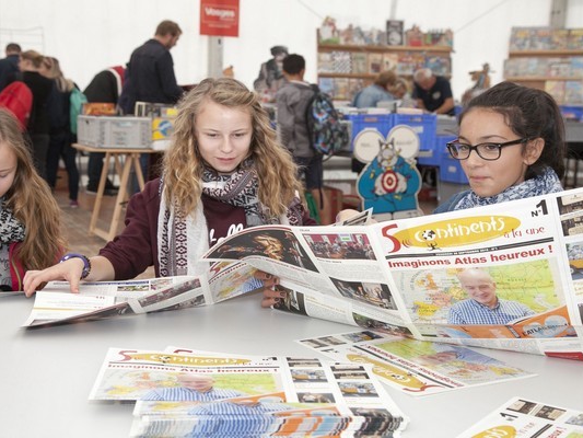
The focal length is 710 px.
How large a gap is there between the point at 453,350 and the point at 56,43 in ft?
26.6

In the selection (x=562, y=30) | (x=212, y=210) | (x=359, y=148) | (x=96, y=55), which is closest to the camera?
(x=212, y=210)

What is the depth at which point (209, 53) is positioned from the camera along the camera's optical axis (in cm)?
879

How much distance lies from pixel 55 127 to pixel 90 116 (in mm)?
2358

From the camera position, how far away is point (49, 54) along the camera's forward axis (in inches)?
327

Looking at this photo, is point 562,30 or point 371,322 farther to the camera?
point 562,30

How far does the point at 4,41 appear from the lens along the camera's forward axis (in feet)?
26.3

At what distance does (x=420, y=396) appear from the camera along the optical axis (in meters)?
0.91

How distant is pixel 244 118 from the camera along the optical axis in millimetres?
1653

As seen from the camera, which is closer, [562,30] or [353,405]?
[353,405]

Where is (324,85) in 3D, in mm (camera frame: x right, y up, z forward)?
(437, 1772, 9442)

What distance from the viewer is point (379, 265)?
3.48 ft

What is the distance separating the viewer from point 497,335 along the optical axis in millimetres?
1070

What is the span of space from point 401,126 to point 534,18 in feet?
24.7

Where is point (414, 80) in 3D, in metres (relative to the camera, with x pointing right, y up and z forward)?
(1.54, 1.74, 8.94)

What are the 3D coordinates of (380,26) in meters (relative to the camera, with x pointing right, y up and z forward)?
(1.24, 2.69, 9.93)

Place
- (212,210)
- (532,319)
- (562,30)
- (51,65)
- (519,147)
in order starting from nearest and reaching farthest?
(532,319) → (519,147) → (212,210) → (51,65) → (562,30)

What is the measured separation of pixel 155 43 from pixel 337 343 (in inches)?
191

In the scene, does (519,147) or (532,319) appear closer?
(532,319)

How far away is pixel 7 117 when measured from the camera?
1735 millimetres

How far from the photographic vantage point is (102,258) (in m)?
1.50

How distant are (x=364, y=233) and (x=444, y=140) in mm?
5084

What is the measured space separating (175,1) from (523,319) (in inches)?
329
